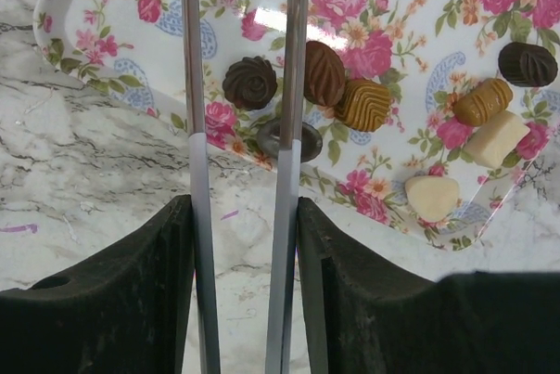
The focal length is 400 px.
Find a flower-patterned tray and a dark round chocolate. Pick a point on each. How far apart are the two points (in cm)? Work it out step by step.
Flower-patterned tray: at (106, 12), depth ≈ 19.7 cm
Dark round chocolate: at (250, 83), depth ≈ 20.8 cm
Difference in the image plane ≈ 7.8 cm
Depth difference = 20.8 - 19.7 = 1.1 cm
Distance = √(difference in the image plane² + depth difference²) = √(7.8² + 1.1²) = 7.9 cm
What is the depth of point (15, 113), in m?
0.20
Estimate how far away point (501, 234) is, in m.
0.30
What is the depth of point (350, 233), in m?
0.27
